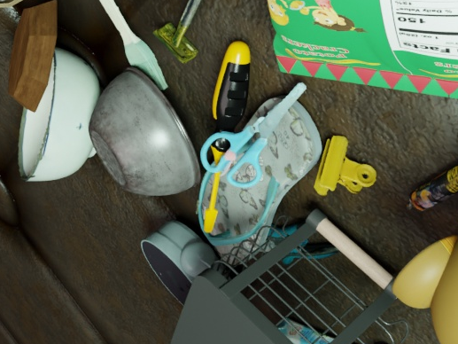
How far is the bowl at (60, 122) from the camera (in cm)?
91.6
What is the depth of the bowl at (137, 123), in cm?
84.5
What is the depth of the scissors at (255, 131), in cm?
71.2
